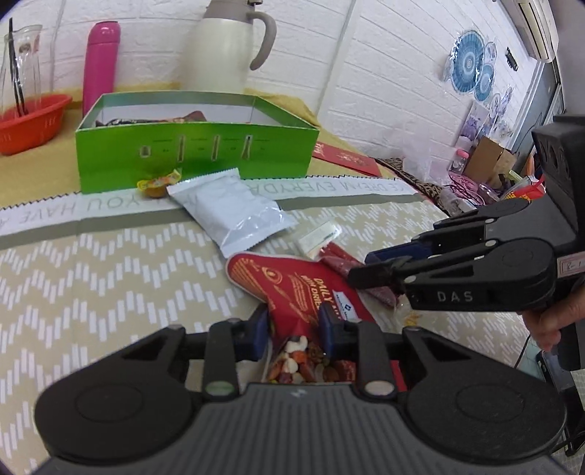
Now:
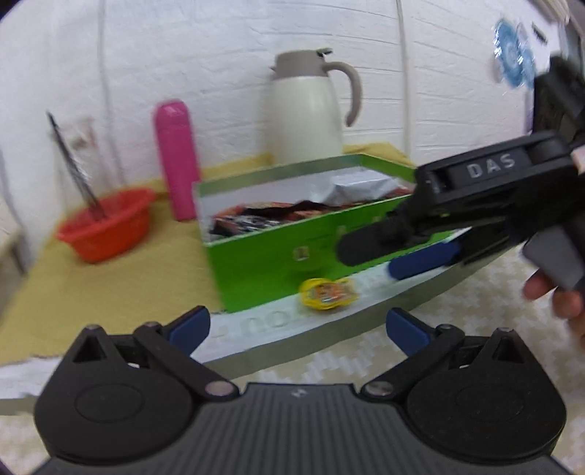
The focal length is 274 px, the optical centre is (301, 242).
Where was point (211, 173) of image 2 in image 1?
[123, 89]
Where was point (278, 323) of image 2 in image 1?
[113, 205]
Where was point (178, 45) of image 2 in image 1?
out of view
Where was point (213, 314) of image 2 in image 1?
[71, 194]
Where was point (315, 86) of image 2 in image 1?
[234, 30]
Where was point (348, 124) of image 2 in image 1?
[252, 69]
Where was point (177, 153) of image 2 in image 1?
[98, 66]
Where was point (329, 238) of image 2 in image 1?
[171, 143]
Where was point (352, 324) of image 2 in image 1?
[167, 216]
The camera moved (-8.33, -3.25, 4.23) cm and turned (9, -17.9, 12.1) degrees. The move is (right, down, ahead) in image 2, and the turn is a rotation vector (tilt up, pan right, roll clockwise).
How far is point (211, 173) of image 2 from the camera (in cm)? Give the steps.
Match in image 1: (123, 89)
Lens distortion: too large to triangulate
Depth ≈ 47.9 cm
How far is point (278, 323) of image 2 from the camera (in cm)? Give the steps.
Match in image 1: (113, 205)
Lens distortion: too large to triangulate
Depth ≈ 20.9 cm
